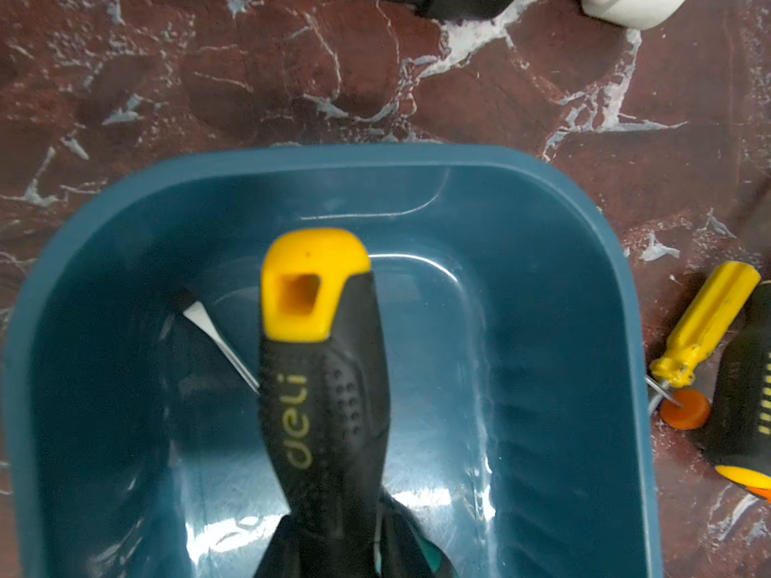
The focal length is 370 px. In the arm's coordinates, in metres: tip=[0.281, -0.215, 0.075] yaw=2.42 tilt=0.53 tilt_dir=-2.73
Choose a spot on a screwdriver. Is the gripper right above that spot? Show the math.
Screwdriver: at (697, 334)
Going straight down, the gripper lands at: (340, 528)
Gap right in the picture ≈ 0.193 m
Gap up in the picture ≈ 0.045 m
Picture right, in the arm's axes = (cos(yaw), sin(yaw)) = (cos(2.42), sin(2.42)) = (-0.751, 0.661)
Picture up, in the arm's axes = (-sin(yaw), cos(yaw)) = (-0.661, -0.751)
Move = gap right · picture right + gap up · picture up = 0.193 · (-0.751, 0.661) + 0.045 · (-0.661, -0.751) = (-0.175, 0.094) m
Goal = tip + move = (0.281, -0.215) + (-0.175, 0.094) = (0.106, -0.121) m
Length of the move = √((-0.175)² + 0.094²) = 0.199 m
Lined up (within 0.02 m)? 0.199 ≥ 0.02, so no
